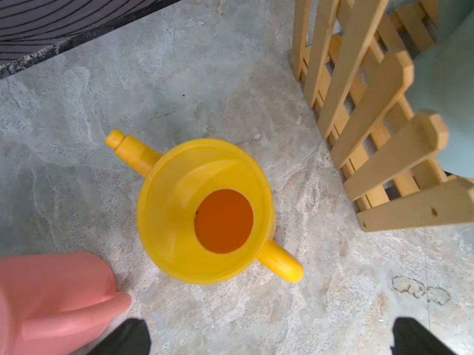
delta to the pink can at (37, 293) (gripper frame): Left by 17.1 cm; down by 6.5 cm; forward by 7.3 cm
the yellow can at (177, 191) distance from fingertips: 11.0 cm
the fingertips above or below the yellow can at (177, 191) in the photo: Below
